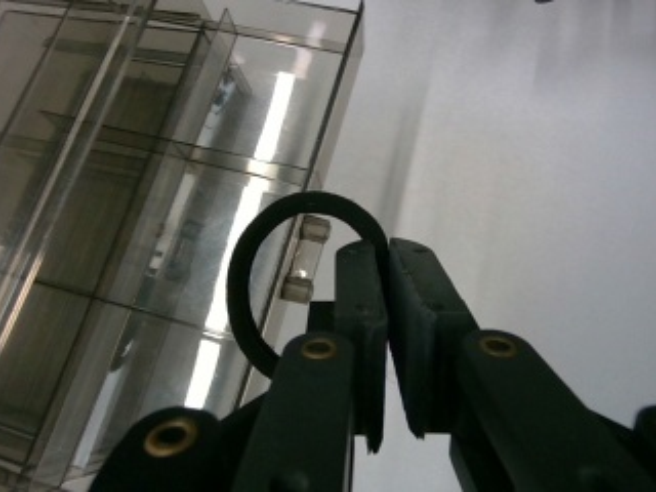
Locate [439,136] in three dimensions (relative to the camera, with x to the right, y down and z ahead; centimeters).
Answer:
(6.8, -6.6, 26.6)

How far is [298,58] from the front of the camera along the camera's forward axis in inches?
11.91

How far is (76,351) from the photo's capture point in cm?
19.8

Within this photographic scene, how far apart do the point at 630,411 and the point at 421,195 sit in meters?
0.149

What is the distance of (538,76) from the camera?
26.7cm

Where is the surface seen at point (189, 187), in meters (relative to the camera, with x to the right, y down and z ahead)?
(-0.077, -0.033, 0.252)

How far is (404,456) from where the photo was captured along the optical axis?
0.216 meters

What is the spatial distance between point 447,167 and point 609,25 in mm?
139

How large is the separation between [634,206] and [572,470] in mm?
237

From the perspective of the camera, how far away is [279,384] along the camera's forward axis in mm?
64

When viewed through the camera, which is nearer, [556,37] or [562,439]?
[562,439]

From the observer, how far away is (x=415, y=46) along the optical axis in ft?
0.949

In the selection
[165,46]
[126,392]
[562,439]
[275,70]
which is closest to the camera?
[562,439]

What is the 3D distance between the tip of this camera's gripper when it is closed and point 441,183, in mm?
159

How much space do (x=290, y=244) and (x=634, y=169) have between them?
201 mm

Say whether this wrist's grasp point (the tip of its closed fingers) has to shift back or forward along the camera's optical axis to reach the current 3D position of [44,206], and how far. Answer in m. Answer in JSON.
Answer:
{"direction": "forward", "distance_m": 0.060}

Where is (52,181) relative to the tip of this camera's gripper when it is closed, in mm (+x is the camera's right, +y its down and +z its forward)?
(-120, -33, 62)

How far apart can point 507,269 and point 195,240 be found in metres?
0.178

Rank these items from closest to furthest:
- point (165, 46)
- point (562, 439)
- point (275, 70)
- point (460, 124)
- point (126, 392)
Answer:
point (562, 439) < point (165, 46) < point (126, 392) < point (460, 124) < point (275, 70)

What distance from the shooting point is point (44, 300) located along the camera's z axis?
0.591ft

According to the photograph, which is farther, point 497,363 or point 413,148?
point 413,148

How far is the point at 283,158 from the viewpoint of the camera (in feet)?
0.921

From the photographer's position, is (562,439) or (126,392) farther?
(126,392)

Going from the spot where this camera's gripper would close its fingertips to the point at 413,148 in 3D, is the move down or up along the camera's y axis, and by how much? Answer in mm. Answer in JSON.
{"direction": "up", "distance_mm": 66}

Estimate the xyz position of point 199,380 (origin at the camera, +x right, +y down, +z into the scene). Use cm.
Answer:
(-7.0, 7.4, 24.6)

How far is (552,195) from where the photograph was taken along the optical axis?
24.2 centimetres

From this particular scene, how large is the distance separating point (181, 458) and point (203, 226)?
0.232 m
